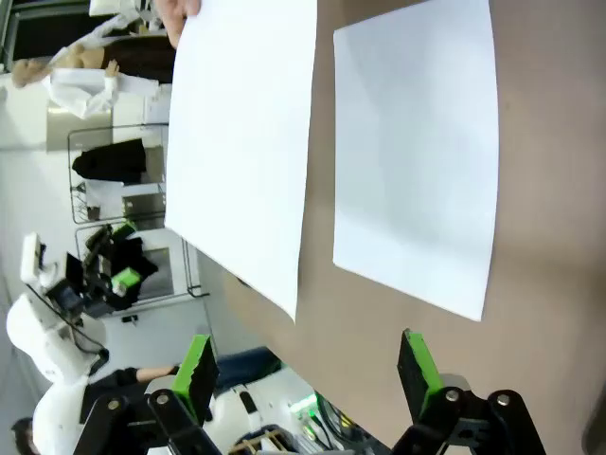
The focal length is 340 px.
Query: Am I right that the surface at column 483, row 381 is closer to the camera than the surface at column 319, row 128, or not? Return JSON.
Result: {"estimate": true}
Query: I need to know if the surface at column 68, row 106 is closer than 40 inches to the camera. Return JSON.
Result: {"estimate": false}
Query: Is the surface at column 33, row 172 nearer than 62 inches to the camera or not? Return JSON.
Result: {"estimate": false}
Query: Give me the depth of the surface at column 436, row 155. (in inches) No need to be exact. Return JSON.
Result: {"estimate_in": 12}
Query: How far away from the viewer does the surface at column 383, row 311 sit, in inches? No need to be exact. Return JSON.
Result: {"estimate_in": 15}
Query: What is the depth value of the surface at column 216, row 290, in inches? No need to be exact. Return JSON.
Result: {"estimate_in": 162}
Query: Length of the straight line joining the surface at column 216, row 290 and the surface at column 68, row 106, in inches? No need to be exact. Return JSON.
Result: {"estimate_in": 116}
